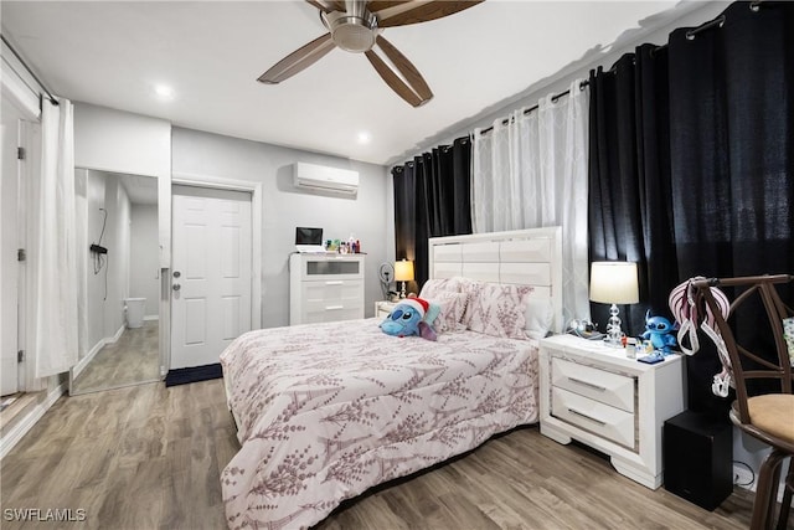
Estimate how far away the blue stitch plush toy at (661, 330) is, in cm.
193.4
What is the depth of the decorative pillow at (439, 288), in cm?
318.8
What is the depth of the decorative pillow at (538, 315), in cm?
254.5
